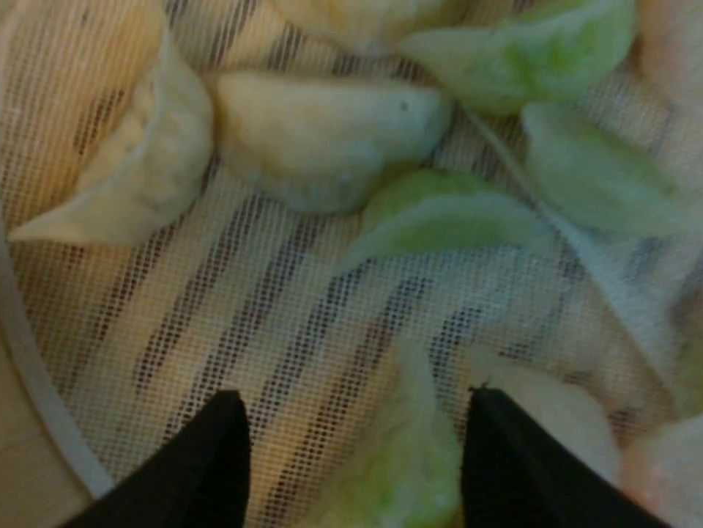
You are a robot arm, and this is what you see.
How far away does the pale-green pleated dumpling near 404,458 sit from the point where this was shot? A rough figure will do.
14 centimetres.
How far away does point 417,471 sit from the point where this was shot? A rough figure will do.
14 centimetres.
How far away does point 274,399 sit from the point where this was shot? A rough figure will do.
14 centimetres.
